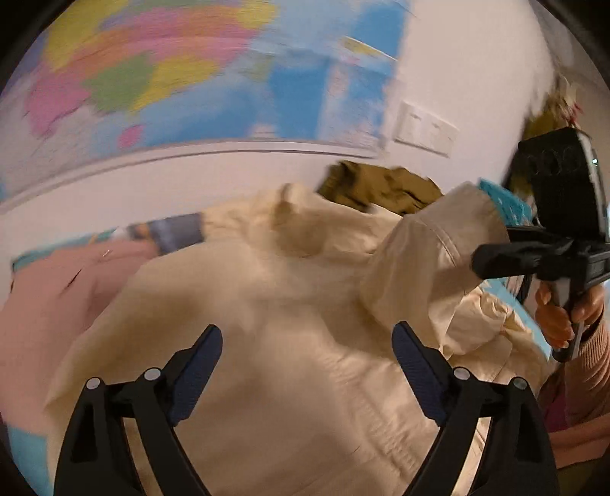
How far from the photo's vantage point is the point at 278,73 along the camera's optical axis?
25.5cm

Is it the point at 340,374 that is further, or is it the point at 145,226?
the point at 145,226

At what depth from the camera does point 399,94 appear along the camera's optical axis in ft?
1.129

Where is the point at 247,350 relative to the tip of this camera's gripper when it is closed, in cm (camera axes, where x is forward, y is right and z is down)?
(6.6, -5.0, 4.8)

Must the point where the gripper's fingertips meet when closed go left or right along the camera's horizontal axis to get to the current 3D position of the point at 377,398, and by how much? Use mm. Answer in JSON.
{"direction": "right", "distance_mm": 67}

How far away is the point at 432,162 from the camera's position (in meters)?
0.506

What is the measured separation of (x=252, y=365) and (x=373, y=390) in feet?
0.367

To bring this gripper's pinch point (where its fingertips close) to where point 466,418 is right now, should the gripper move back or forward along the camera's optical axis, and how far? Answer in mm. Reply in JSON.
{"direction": "back", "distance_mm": 88}

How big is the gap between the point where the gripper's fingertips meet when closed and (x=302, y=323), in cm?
10.8

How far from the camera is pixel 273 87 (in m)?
0.268

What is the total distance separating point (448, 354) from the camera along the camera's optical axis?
22.2 centimetres

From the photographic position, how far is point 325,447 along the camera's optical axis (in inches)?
5.56

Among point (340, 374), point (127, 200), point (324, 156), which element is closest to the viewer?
point (340, 374)

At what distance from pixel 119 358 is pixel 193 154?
0.895 ft

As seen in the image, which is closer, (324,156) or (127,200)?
(127,200)

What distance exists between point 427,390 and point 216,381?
0.164m

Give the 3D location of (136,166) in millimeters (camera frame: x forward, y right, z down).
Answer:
(251, -232, -127)

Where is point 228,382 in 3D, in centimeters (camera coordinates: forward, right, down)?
(17.0, -6.2, 10.3)

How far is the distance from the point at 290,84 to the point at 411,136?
294 mm

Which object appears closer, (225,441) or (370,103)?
(225,441)

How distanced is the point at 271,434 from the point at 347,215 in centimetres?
30.3

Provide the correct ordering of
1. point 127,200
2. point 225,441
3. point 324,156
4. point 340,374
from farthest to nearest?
point 324,156, point 127,200, point 340,374, point 225,441

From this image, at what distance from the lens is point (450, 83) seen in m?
0.354

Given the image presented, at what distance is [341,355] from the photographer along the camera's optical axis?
211mm

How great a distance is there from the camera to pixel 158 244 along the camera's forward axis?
302mm

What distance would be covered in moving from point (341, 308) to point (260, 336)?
9.8 centimetres

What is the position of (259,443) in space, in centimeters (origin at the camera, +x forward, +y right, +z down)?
(13.6, -3.4, 14.0)
